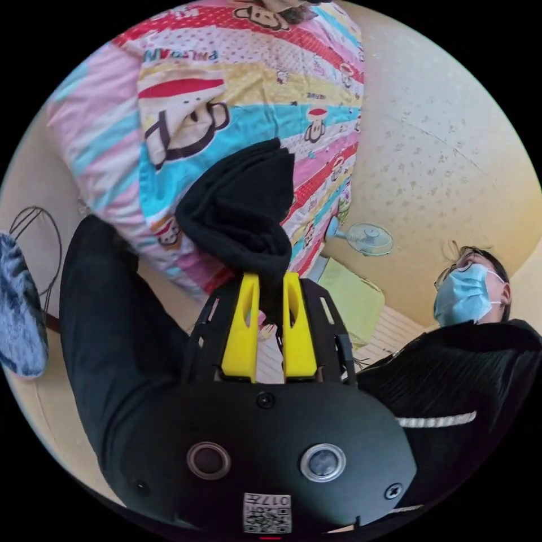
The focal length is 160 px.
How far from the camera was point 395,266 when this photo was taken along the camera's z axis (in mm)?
1803

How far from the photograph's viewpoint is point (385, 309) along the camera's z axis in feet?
8.017

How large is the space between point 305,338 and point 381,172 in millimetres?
1734

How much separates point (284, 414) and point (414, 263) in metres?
2.365

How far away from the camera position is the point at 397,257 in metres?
1.674

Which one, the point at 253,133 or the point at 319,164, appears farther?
the point at 319,164

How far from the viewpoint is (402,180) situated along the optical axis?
1.011m

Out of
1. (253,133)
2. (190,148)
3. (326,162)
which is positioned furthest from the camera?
(326,162)

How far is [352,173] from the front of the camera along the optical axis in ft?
4.182

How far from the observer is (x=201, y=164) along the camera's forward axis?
8.77 inches

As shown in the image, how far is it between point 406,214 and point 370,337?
68.06 inches

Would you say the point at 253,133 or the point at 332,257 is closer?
the point at 253,133

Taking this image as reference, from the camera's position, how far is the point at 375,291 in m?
2.283

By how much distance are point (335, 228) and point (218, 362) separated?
5.263 feet

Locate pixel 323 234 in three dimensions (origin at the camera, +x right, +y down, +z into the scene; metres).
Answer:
(0.459, -0.383, 1.377)

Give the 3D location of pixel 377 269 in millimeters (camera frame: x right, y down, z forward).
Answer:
(1531, -98, 2038)

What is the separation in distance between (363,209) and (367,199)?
13.3 centimetres

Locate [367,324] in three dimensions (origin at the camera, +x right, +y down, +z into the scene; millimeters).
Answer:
(1409, 715, 2073)

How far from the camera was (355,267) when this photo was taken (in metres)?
2.279

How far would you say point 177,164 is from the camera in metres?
0.183

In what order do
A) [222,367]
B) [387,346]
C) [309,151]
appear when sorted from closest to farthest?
[222,367], [309,151], [387,346]

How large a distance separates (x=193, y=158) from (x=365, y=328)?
2.556 meters

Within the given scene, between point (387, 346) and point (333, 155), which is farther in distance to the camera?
point (387, 346)
